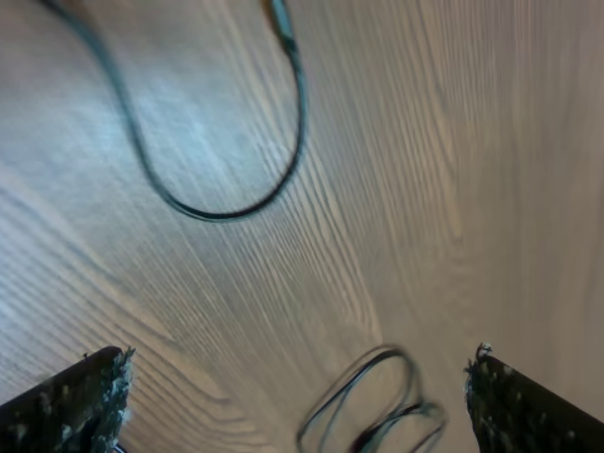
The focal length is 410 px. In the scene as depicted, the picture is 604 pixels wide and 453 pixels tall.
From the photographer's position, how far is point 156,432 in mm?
344

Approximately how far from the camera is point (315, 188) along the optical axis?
310mm

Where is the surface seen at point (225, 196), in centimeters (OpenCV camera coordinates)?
(-5.1, -2.0, 27.7)

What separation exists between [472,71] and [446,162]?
0.258 feet

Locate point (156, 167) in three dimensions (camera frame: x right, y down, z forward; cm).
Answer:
(-8.8, -3.5, 24.7)

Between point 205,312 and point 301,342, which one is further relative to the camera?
point 301,342

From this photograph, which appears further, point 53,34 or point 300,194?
point 300,194

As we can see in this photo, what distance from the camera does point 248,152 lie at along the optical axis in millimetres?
271

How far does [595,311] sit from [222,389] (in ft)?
2.173

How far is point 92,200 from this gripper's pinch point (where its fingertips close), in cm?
19.3

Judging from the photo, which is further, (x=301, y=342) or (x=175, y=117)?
(x=301, y=342)

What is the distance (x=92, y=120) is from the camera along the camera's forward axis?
8.61 inches

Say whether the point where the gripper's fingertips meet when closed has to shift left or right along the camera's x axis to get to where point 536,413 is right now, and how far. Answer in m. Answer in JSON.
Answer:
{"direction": "right", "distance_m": 0.041}

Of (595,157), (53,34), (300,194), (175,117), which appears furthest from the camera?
(595,157)

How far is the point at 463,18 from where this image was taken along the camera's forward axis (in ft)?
1.006

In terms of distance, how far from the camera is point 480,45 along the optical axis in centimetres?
32.6

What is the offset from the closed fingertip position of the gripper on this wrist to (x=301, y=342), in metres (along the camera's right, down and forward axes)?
(0.000, 0.074, 0.286)

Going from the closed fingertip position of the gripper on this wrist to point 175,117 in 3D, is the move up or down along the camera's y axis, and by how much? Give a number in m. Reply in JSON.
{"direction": "up", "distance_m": 0.098}

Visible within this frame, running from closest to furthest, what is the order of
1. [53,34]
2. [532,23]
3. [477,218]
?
[53,34]
[532,23]
[477,218]

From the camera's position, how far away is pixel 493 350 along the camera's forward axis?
1.970 ft

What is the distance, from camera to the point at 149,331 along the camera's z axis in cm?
29.5

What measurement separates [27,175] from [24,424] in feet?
0.635

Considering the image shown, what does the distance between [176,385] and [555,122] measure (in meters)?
0.447

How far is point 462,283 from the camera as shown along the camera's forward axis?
47.4cm

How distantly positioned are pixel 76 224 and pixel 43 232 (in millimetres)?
17

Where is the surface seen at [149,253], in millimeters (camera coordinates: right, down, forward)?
(-100, 18, 269)

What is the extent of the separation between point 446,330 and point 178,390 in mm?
326
